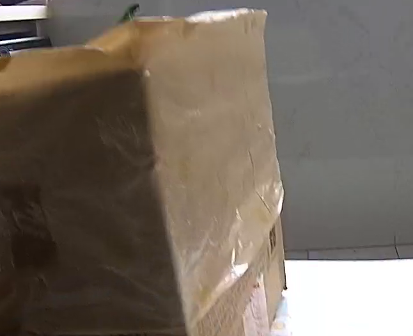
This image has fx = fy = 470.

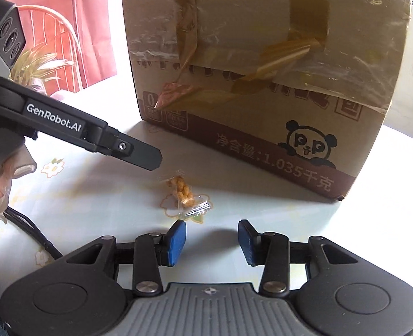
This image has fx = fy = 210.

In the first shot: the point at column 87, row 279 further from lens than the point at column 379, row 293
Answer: no
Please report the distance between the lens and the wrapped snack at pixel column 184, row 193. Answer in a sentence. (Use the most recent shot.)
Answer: The wrapped snack at pixel column 184, row 193 sits about 0.196 metres away.
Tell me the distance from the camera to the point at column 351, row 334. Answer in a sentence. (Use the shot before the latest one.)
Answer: The camera is 0.328 metres from the point at column 351, row 334.
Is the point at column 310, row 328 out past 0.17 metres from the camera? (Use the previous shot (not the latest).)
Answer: yes
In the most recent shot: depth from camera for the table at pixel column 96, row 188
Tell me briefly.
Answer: Roughly 0.210 metres.
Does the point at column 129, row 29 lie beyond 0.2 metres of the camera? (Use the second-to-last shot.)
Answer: no
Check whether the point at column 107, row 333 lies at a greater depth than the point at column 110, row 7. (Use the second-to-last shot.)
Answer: no
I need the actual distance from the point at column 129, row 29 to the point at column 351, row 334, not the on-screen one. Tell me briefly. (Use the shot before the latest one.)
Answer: 0.271 metres
